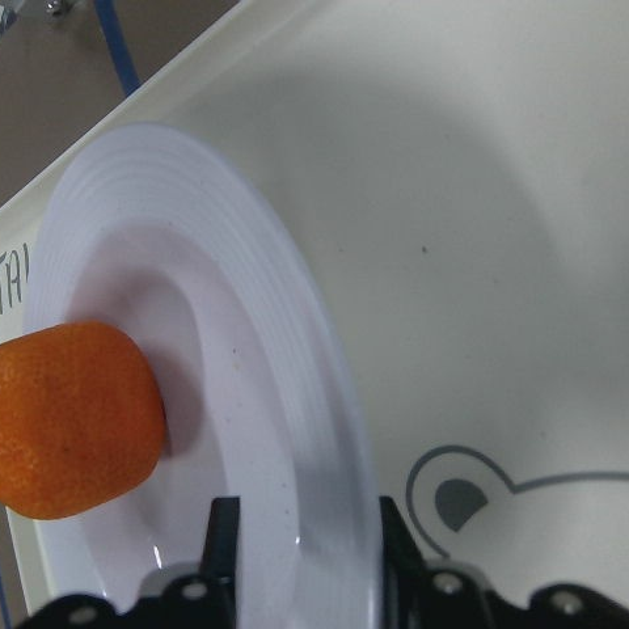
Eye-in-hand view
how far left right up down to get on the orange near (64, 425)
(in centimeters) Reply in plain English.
To face the orange near (64, 425) head-on, the hand should translate 8.0 cm left and 1.1 cm up.
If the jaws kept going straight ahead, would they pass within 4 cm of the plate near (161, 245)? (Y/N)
N.
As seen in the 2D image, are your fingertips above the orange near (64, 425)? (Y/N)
N.
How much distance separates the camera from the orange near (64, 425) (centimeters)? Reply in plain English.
The camera is separated from the orange near (64, 425) by 21.9 cm.
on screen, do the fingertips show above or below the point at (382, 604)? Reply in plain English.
In the photo, the fingertips are above the point at (382, 604).
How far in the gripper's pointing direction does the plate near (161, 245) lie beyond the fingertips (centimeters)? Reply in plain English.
Counting only the direction the gripper points, the plate near (161, 245) is ahead of the jaw tips by 5.9 cm.
